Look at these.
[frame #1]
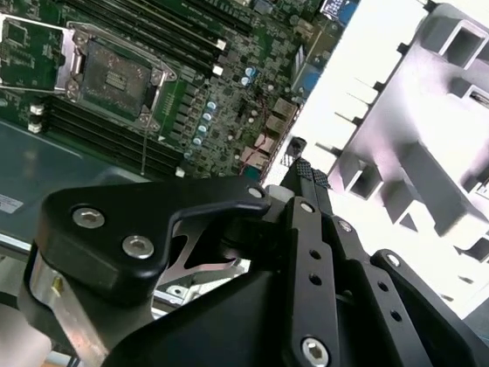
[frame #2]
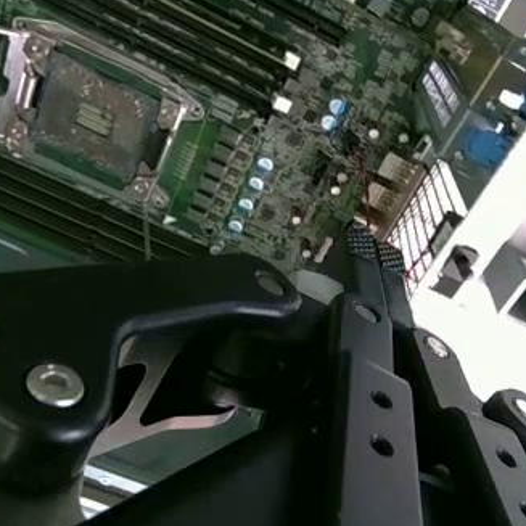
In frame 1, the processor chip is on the left.
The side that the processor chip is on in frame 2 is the left.
